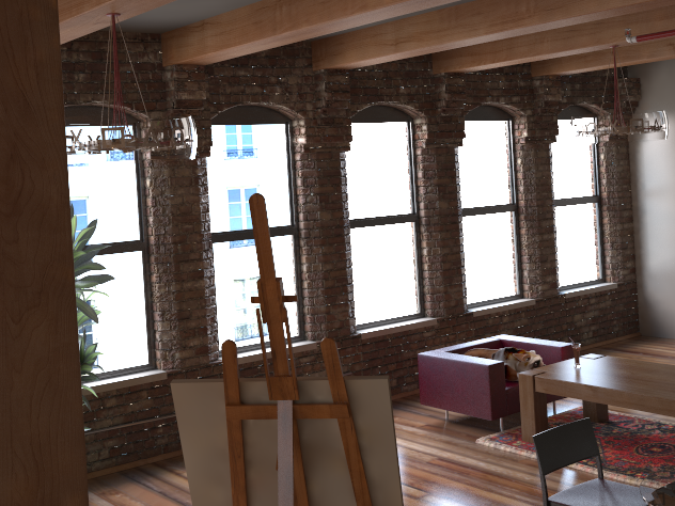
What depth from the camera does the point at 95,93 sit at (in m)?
7.26

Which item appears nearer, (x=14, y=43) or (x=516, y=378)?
(x=14, y=43)

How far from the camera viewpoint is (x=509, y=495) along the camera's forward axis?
249 inches

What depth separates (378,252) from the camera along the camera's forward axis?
364 inches

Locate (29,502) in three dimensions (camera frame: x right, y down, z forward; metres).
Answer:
(-0.70, 0.57, 2.26)

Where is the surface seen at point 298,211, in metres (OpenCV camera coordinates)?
(-0.35, -0.38, 8.63)

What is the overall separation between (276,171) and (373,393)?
19.0ft

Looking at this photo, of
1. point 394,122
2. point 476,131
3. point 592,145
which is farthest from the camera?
point 592,145

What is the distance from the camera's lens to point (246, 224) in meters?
8.36

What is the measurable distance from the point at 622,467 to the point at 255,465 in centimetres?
430

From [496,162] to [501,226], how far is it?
702 millimetres

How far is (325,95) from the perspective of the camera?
27.4 ft

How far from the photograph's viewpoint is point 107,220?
7609 mm

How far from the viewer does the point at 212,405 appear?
3033mm

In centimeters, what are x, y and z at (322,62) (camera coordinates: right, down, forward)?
(-14, -169, 832)

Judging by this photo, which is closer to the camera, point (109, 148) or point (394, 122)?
point (109, 148)

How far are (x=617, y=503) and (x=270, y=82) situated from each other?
5.16 meters

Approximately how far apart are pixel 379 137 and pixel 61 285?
23.4 feet

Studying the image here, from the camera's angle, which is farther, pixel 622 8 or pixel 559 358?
pixel 559 358

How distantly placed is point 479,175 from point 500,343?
219 centimetres

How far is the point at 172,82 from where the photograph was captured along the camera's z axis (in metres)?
7.49

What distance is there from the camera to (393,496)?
3012 mm

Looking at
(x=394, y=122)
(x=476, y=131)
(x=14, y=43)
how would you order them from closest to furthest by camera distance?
(x=14, y=43) < (x=394, y=122) < (x=476, y=131)
